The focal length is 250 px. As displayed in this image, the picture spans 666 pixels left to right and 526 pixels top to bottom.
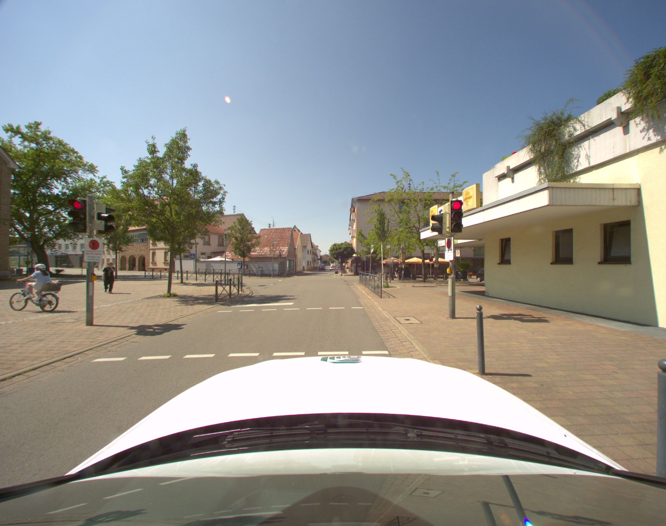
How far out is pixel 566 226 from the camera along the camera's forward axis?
7.20 metres

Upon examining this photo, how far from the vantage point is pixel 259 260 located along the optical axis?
39.0 meters

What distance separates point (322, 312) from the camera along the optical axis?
7627mm

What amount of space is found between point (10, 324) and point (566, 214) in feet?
49.4

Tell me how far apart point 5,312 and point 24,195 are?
96.1 ft

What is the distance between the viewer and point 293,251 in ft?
140

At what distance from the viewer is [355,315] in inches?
280

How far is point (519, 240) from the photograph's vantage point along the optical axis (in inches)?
351

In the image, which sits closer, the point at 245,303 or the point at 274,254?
the point at 245,303

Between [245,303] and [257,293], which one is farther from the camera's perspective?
[257,293]

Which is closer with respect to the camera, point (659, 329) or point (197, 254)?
point (659, 329)

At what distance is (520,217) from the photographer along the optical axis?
733 centimetres

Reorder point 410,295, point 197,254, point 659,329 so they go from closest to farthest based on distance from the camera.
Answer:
point 659,329 < point 410,295 < point 197,254

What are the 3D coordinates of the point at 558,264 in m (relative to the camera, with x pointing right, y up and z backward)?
(6.62, -0.09, -7.45)

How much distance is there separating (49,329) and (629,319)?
13.6 m

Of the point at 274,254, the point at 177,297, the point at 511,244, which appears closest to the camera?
the point at 511,244

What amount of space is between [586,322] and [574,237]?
2.64 metres

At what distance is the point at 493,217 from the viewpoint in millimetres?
7263

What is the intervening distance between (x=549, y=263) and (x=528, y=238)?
1.17 meters

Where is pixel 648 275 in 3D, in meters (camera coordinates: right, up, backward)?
(6.73, -0.30, -5.39)

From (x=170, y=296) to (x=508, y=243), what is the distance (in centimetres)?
1514

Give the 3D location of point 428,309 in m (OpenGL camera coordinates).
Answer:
(2.82, -1.46, -7.74)

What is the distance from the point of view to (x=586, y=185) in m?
5.51
